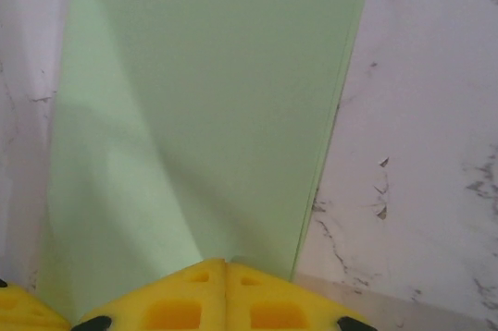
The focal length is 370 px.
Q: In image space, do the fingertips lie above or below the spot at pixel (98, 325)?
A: In the photo, the fingertips are above the spot at pixel (98, 325).
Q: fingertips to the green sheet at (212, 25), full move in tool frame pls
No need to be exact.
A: Looks like 0 centimetres to the left, 6 centimetres up and 2 centimetres forward.
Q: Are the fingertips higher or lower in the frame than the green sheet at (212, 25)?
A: The fingertips are lower in the frame.
